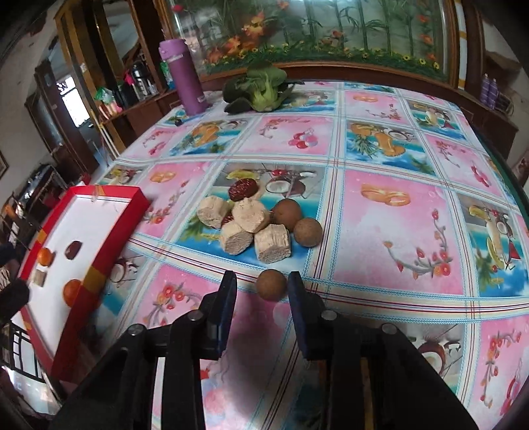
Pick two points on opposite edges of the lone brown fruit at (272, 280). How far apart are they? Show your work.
Real span ≈ 2.2 cm
Edges: (267, 301), (275, 269)
Span in pixels = √((275 − 267)² + (301 − 269)²) = 33 px
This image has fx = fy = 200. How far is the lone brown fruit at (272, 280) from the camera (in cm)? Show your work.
Depth = focal length × real span ÷ span in pixels = 200 × 2.2 ÷ 33 = 13.3 cm
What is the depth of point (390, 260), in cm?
13.5
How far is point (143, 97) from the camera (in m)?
1.268
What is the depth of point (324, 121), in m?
0.290
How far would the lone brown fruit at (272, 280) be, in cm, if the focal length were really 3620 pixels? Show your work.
Depth = focal length × real span ÷ span in pixels = 3620 × 2.2 ÷ 33 = 241.3 cm
